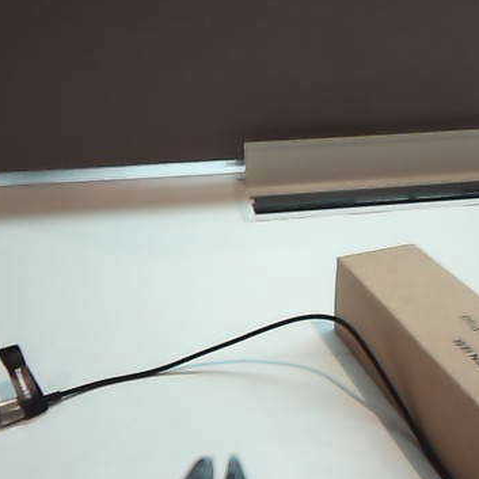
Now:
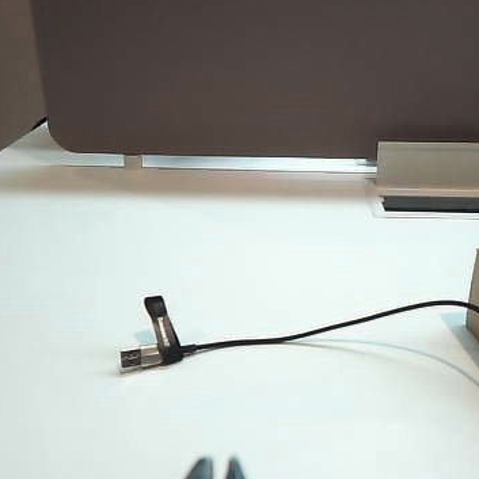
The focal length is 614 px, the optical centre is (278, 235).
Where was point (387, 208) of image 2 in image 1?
[258, 210]
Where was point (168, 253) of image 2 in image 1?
[29, 285]
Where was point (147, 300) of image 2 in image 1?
[2, 352]
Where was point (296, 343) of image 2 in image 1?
[168, 373]
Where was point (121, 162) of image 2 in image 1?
out of view
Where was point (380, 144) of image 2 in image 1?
[246, 145]
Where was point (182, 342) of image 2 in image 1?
[45, 391]
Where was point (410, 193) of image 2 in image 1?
[280, 192]
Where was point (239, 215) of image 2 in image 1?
[106, 233]
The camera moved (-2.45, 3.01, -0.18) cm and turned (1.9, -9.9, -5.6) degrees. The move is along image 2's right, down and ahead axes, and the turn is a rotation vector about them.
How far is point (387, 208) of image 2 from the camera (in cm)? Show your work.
Match in image 1: (258, 210)
Lens distortion: small
Corrected for the turn = (258, 210) rotated by (-1.9, 9.9, 5.6) degrees = (366, 234)
Disparity in y = 234 - 208 = 26 px
Pixels from centre = 234 - 235 = -1 px
Depth = (focal length * move down - pixels from centre * move ahead) / disparity = (614 * 3.01 - (-1) * (-0.18)) / 26 = (1848.14 - 0.18) / 26 = 1847.96 / 26 = 71.1 cm
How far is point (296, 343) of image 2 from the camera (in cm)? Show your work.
Match in image 1: (168, 373)
Lens distortion: small
Corrected for the turn = (168, 373) rotated by (-1.9, 9.9, 5.6) degrees = (261, 386)
Disparity in y = 386 - 343 = 43 px
Pixels from centre = 386 - 235 = 151 px
Depth = (focal length * move down - pixels from centre * move ahead) / disparity = (614 * 3.01 - 151 * (-0.18)) / 43 = (1848.14 - (-27.18)) / 43 = 1875.32 / 43 = 43.6 cm
